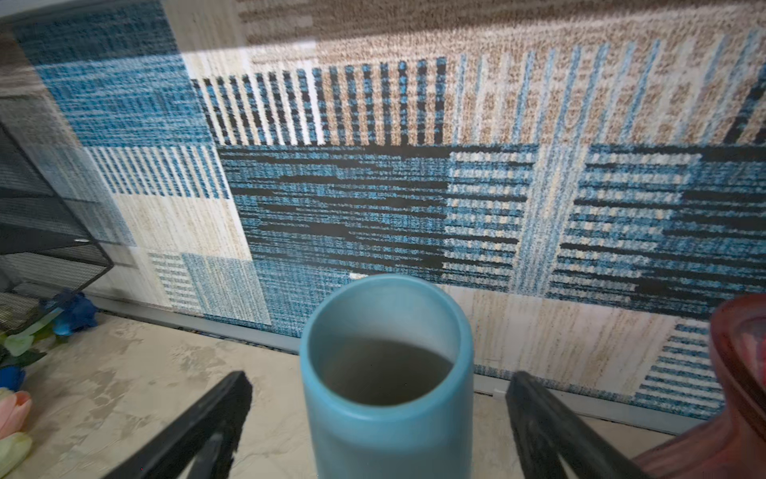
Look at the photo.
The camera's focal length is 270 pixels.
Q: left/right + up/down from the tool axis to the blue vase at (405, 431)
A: Depth aside, aligning with the blue vase at (405, 431) needs a move of 1.0 centimetres to the right and 0.4 centimetres down.
